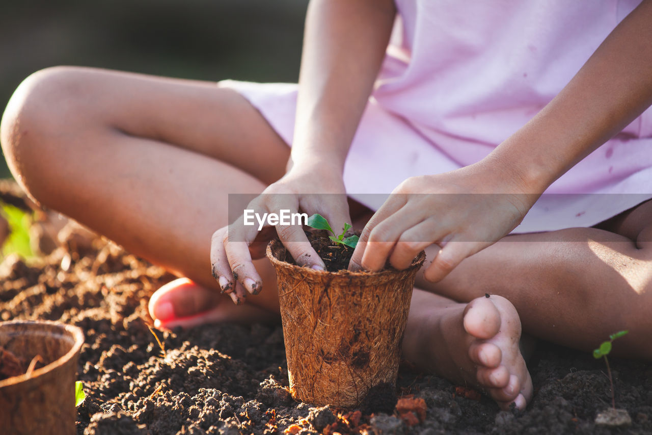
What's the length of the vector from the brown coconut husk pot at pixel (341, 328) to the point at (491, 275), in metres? ~0.151 metres
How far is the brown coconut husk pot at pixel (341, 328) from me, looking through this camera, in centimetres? Depth: 52.8 centimetres.
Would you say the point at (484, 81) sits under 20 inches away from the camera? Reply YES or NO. NO.
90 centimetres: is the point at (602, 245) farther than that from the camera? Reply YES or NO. NO.
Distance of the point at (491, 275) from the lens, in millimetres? Estimated at 616 millimetres.
